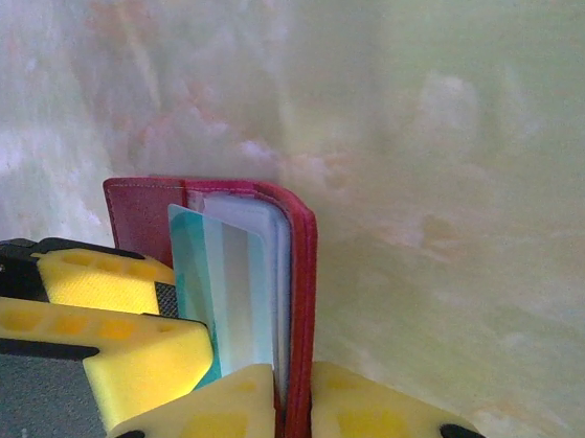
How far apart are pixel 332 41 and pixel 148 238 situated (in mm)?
116

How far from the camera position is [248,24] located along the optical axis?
116 mm

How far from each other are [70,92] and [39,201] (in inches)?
5.17

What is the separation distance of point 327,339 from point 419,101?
69 millimetres

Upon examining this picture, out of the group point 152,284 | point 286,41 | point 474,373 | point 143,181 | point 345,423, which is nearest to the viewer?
point 345,423

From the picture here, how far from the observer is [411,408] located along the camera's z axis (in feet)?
0.227

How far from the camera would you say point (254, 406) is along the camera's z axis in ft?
0.231

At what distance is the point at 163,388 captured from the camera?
0.113 meters

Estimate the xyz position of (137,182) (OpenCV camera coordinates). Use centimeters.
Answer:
(-6.8, -1.6, 17.8)

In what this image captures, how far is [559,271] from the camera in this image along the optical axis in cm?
7.3

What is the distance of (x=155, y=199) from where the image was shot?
0.165 meters

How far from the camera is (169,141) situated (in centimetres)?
15.9

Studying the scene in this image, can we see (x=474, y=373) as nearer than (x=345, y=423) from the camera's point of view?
No

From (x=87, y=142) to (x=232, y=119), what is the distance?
0.430 feet

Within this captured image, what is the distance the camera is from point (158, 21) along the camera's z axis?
149mm

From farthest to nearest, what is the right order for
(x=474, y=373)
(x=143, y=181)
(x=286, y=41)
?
(x=143, y=181), (x=286, y=41), (x=474, y=373)

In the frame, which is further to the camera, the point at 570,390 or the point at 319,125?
the point at 319,125

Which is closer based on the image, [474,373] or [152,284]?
[474,373]

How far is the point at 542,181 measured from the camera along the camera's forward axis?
0.236ft

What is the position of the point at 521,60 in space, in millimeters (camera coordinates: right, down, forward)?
(40, -28, 71)

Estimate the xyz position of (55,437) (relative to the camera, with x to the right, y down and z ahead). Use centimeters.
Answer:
(-5.9, 5.5, 9.9)
